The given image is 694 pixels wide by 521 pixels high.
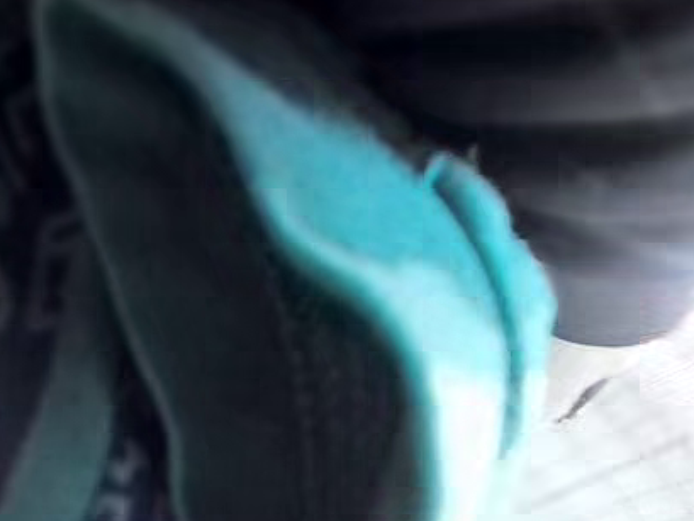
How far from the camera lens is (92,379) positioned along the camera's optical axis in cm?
7.6

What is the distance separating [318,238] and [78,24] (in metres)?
0.045

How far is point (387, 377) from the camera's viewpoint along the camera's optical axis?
0.207 feet

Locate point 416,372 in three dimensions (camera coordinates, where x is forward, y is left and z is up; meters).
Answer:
(0.062, -0.008, -0.014)

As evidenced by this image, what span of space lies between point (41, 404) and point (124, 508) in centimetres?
1.9

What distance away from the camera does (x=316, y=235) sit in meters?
0.061

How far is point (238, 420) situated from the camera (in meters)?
0.075

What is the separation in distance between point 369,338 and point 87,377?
45mm

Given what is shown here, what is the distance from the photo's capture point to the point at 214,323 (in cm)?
7.6

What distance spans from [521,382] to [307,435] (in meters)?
0.033

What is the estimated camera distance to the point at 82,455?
7.2 cm

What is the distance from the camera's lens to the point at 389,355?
6.2cm

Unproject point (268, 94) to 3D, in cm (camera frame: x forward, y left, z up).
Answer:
(6.5, 1.0, 2.1)

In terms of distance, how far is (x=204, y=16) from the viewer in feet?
0.277

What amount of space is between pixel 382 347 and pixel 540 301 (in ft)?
0.110

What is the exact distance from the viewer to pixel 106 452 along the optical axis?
0.241ft

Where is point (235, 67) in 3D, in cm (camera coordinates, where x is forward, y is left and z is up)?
(6.5, 1.4, 2.4)

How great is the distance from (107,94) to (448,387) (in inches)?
2.48
